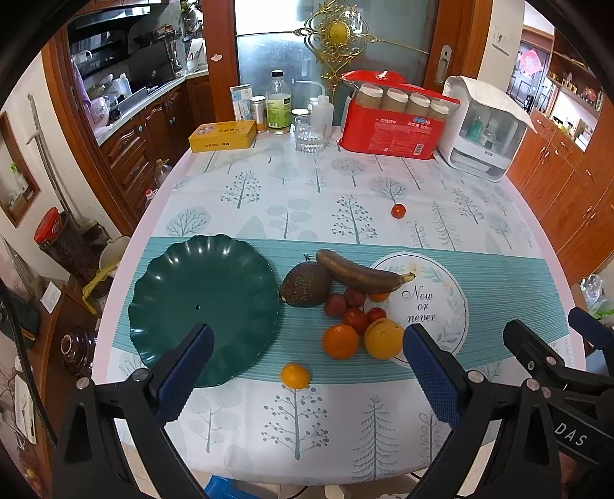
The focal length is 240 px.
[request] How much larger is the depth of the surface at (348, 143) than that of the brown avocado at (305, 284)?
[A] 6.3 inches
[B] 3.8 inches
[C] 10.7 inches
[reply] [C]
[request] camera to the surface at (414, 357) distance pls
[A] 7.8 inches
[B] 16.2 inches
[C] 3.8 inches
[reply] [C]
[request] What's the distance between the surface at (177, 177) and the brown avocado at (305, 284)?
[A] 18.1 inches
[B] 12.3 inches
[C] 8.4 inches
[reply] [A]
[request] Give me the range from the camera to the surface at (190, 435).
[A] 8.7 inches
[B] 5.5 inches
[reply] [A]
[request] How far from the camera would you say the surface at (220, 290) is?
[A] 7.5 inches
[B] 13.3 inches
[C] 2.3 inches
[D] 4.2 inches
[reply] [B]
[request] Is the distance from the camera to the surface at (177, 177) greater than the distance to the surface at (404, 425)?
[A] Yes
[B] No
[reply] [A]
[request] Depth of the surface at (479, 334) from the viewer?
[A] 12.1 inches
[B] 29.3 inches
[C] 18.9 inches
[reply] [A]
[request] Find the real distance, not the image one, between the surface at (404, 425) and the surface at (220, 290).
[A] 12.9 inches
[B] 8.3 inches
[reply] [A]
